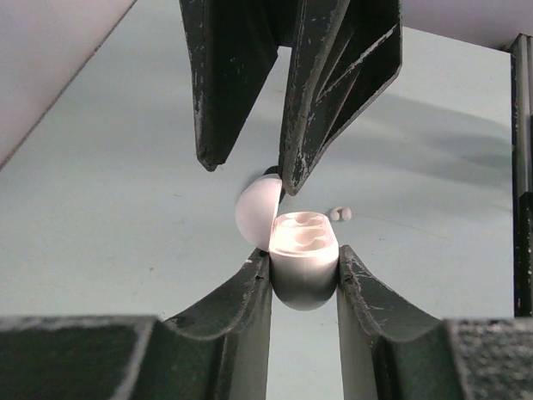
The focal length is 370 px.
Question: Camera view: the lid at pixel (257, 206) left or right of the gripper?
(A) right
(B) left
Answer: (B)

